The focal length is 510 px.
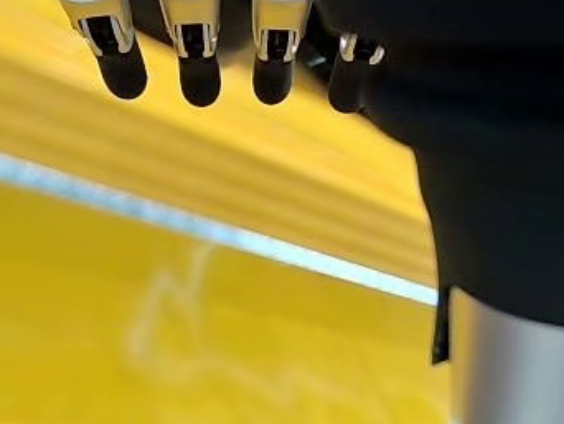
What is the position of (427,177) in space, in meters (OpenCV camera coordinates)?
(0.019, -0.004, 0.070)

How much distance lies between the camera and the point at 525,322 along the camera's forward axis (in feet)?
0.225

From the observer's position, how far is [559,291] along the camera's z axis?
6.4 centimetres

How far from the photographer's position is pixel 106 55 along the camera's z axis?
0.477 feet

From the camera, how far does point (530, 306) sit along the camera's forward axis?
2.65 inches

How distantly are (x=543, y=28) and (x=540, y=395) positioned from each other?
0.154 feet

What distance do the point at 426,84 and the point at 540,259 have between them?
24 millimetres

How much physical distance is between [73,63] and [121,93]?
0.072 feet

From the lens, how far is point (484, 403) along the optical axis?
0.253 ft

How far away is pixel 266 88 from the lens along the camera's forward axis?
0.179 m

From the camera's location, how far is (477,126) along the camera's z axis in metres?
0.058

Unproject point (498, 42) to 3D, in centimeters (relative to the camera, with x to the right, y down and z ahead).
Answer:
(2.1, -1.7, 5.4)

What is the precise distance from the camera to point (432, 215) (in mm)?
73

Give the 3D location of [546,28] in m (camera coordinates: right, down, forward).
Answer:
(0.024, -0.017, 0.051)

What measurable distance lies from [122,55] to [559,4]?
0.404 ft

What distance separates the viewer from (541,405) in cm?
7.2
